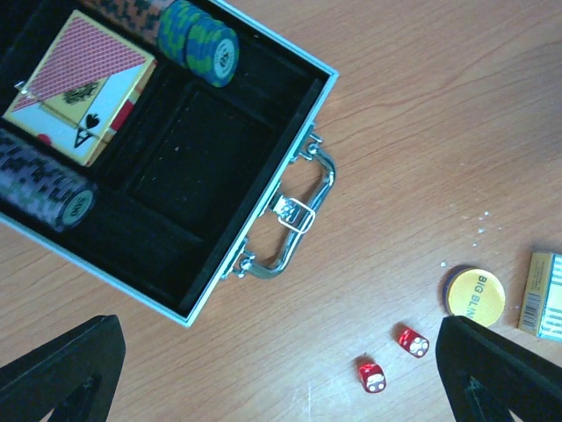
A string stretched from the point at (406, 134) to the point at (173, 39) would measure 188 millimetres.
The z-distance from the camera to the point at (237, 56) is 256 millimetres.
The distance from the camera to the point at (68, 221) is 231 millimetres.
